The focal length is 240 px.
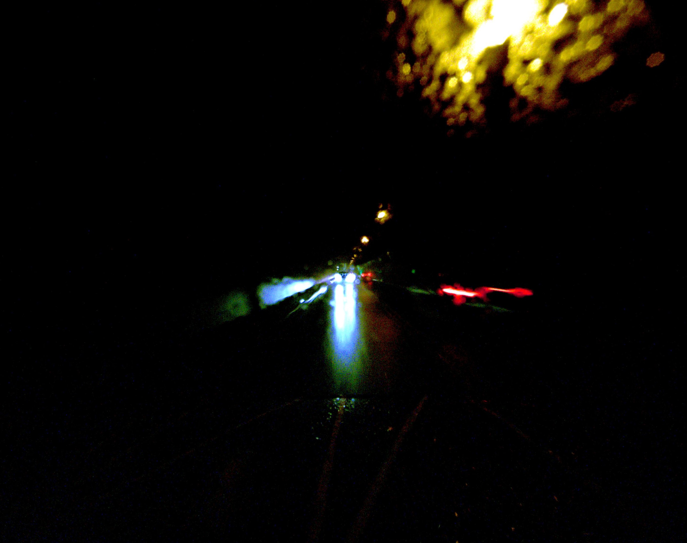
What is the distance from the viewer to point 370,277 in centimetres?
3698

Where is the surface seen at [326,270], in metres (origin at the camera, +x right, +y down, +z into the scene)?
(-3.30, -0.63, 44.74)

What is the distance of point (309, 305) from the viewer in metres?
12.6

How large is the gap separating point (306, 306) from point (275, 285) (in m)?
1.90

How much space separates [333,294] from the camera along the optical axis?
17965mm

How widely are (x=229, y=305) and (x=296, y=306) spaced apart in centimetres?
429

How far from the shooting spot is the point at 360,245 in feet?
99.8

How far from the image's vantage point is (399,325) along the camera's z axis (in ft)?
24.1

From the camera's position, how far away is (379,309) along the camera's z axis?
35.0ft

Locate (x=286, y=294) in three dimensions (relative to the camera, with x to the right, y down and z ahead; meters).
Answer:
(-3.27, 1.14, 13.41)

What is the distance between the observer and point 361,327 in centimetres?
730

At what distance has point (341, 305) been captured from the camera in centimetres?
1236

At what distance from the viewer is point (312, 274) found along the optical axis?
83.2 feet

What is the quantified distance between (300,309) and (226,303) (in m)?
4.27

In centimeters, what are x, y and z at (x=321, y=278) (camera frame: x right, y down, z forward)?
(-326, 61, 3433)

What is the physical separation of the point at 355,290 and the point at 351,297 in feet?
17.8
